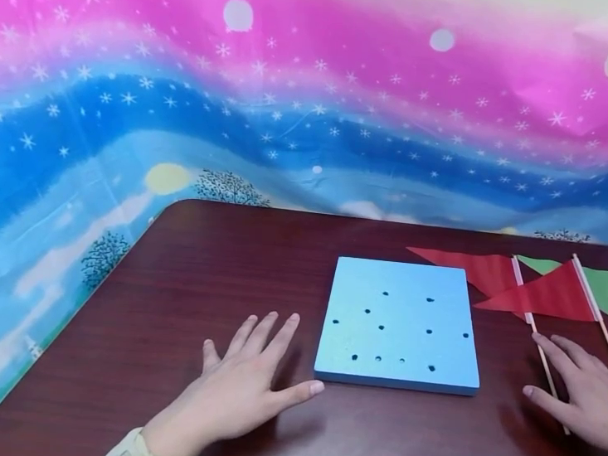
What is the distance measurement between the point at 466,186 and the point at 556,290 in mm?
235

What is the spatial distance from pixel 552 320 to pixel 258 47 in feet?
1.945

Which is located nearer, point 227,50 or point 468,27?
point 468,27

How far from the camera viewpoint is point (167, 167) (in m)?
0.720

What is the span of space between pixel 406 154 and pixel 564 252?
0.358 meters

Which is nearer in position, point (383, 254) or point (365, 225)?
point (383, 254)

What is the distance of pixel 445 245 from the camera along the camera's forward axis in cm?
66.4

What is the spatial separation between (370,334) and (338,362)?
5.8cm

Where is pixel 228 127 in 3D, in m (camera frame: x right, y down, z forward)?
(-0.110, -0.168, 0.602)

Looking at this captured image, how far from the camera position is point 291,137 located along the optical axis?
604mm

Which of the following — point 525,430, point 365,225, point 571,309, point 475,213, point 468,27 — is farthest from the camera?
point 365,225

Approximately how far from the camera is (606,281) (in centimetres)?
57.7

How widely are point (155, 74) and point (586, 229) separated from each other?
2.501 ft

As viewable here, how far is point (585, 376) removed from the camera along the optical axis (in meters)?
0.392

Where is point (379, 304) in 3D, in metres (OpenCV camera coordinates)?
(0.107, 0.119, 0.546)

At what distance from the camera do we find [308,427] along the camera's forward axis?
464mm

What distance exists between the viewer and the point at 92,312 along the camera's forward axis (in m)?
0.609

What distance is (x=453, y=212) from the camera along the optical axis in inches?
25.91

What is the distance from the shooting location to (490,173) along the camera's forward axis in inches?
21.68

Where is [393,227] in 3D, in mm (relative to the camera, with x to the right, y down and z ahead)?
(168, 0, 716)

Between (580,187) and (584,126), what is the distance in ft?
0.485

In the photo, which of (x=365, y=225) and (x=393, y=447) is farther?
(x=365, y=225)

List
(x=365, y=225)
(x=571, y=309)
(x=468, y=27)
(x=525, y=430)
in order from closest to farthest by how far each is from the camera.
(x=468, y=27)
(x=525, y=430)
(x=571, y=309)
(x=365, y=225)
